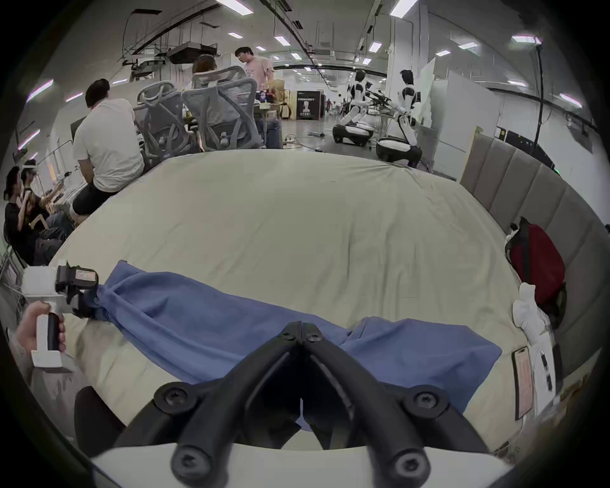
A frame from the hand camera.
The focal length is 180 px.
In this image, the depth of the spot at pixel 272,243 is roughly 36.4 cm.
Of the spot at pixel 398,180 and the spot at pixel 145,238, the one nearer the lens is the spot at pixel 145,238.
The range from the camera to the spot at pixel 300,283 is 29.5 cm.
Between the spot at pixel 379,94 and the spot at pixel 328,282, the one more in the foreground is the spot at pixel 328,282.
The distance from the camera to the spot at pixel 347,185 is 57.9 cm.
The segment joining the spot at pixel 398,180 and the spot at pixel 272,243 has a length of 59.5 cm.
